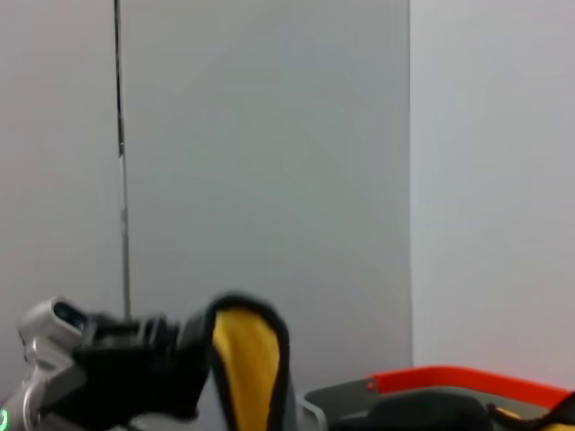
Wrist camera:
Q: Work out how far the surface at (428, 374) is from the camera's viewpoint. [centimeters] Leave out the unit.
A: 77.7
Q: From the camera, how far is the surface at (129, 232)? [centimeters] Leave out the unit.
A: 68.8
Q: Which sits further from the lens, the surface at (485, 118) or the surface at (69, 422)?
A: surface at (485, 118)
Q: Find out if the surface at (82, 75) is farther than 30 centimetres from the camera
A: Yep
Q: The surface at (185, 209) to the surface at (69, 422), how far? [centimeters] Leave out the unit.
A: 35.6
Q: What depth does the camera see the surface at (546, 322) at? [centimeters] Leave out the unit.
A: 69.6
